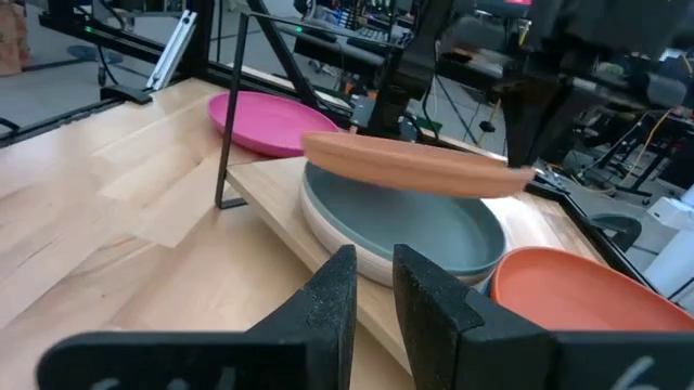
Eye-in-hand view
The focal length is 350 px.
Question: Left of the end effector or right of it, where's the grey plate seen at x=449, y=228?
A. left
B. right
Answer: B

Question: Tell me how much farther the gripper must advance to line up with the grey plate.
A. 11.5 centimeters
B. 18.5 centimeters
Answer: B

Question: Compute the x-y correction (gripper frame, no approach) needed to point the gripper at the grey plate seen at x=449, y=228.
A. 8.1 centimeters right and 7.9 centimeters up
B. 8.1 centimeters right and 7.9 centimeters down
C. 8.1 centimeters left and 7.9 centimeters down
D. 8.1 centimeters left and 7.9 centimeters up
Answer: B

